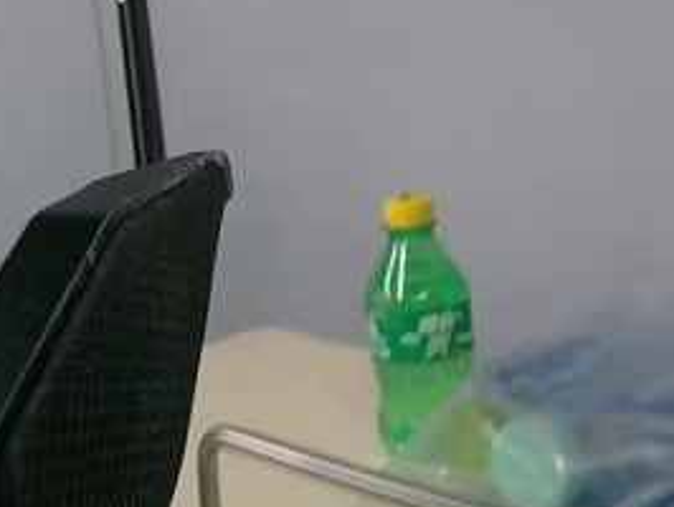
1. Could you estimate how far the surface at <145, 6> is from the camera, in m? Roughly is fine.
1.03 m
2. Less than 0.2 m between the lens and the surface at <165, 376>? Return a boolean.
true
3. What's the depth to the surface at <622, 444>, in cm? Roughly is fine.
37 cm
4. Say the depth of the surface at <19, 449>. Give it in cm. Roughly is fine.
6 cm
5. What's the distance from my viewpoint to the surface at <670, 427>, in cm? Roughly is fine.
37 cm
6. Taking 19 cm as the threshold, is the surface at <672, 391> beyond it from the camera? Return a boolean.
true
